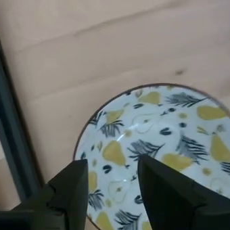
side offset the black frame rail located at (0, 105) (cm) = left by 8.6
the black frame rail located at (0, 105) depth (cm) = 18.3
